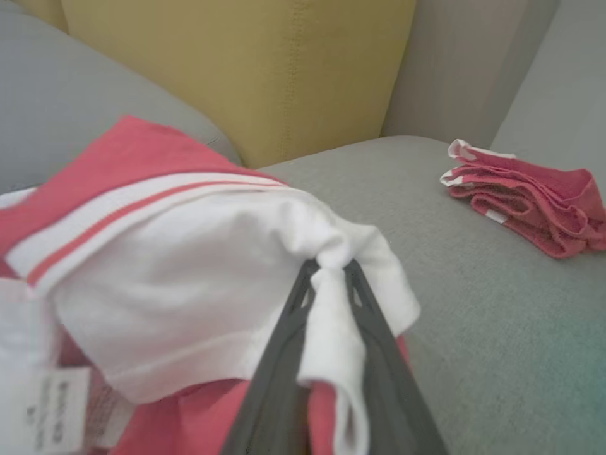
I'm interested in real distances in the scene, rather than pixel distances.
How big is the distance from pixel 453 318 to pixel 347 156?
0.267m

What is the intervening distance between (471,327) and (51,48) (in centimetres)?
87.4

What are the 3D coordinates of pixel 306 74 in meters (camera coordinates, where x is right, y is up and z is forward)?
(0.005, 0.225, 0.461)

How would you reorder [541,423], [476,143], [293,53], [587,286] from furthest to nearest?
[476,143], [293,53], [587,286], [541,423]

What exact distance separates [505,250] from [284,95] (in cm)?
37.4

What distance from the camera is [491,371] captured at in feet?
0.543

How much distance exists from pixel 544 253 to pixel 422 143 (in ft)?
0.953

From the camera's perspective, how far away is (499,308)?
0.207 meters

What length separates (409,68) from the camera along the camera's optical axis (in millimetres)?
625

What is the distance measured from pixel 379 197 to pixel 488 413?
0.210 metres

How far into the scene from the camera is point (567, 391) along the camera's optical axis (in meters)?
0.163

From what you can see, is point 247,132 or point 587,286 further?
point 247,132

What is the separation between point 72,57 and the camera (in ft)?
2.053

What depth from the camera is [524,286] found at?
0.230 m

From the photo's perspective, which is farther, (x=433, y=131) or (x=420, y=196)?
(x=433, y=131)

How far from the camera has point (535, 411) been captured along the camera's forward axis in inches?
5.90

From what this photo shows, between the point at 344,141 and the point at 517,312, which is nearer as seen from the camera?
the point at 517,312

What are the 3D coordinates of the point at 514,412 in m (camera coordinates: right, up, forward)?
(0.113, -0.099, 0.148)

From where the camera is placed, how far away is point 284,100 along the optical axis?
1.588 feet

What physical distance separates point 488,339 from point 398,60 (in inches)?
22.16

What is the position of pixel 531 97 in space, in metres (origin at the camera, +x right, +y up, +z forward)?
(0.540, 0.312, 0.687)

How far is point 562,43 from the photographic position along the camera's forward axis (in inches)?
24.19

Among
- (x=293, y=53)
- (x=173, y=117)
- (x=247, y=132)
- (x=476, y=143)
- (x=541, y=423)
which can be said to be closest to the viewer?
(x=541, y=423)
